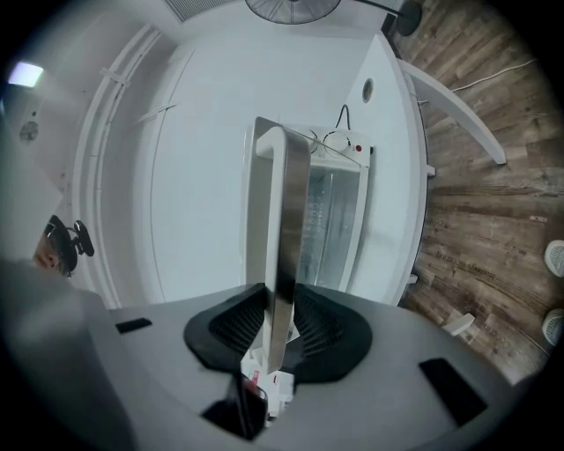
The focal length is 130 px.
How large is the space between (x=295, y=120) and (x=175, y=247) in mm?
1257

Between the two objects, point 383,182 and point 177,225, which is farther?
point 177,225

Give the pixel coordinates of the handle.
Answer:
(280, 220)

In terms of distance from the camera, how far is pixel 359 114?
0.918 ft

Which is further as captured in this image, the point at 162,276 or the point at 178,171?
the point at 162,276

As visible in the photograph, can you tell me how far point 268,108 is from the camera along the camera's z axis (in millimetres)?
670

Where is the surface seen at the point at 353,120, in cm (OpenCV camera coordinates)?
(22.5, -32.7, 32.5)

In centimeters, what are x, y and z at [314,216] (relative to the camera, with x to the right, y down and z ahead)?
(11.6, -2.8, 47.4)

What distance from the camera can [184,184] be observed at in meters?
0.81

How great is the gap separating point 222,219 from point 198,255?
1.184 feet

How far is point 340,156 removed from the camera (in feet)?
0.70

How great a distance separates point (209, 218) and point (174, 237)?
396 mm

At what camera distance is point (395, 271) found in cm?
15.4

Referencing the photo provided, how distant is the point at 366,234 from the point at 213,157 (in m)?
0.93

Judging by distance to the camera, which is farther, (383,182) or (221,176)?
(221,176)

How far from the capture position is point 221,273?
0.88 meters

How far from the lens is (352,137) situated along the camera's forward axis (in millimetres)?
203

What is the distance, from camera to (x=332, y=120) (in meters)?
0.64
